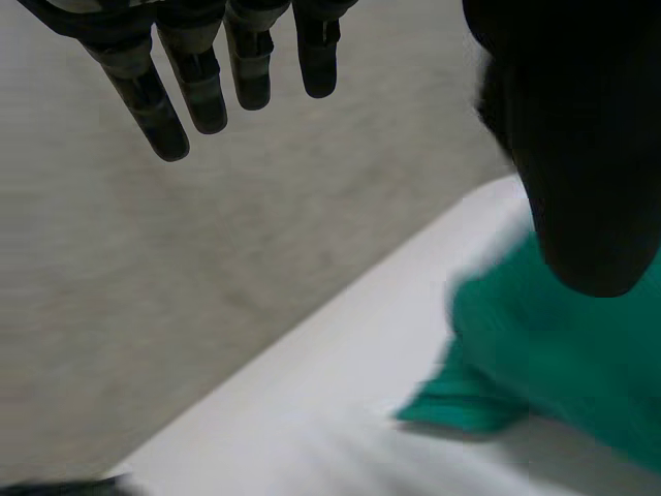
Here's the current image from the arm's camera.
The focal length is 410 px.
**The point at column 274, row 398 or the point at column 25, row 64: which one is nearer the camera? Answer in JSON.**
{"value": "point at column 274, row 398"}

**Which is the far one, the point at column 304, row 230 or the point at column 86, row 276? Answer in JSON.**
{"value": "point at column 304, row 230"}

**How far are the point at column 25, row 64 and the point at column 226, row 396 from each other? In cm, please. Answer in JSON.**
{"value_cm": 58.1}

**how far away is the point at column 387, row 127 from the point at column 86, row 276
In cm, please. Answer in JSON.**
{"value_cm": 62.9}

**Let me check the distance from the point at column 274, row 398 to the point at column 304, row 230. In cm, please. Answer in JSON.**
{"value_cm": 33.9}

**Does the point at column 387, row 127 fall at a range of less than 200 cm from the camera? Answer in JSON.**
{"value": true}

